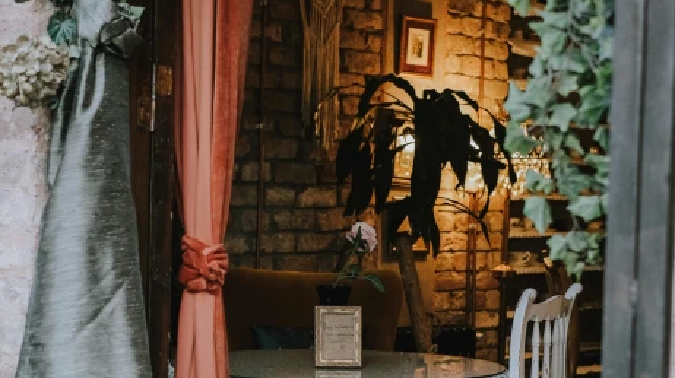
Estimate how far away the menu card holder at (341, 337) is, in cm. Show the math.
Endpoints: (338, 306), (338, 368)
True span ~ 20.1 cm
Span in the image = 368 - 306 = 62 px
Focal length ~ 1540 px
Distance from the camera = focal length * true span / span in the image = 1540 * 20.1 / 62 = 499.3 cm
